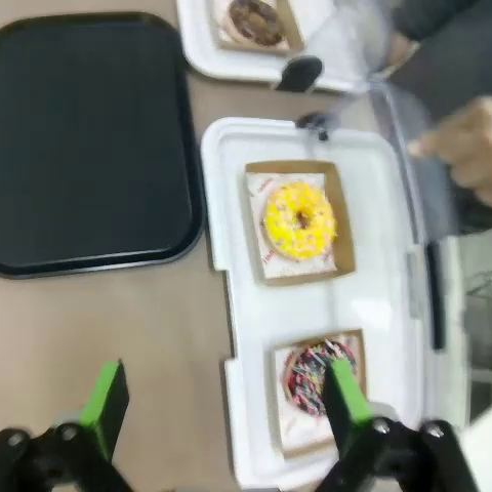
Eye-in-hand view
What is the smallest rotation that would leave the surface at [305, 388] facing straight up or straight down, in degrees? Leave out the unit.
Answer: 16
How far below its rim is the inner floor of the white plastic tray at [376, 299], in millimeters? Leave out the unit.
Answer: 24
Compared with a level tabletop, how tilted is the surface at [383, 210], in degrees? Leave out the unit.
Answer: 3
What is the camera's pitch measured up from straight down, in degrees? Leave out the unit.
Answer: 24
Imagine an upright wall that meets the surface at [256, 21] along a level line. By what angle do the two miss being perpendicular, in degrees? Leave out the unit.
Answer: 4
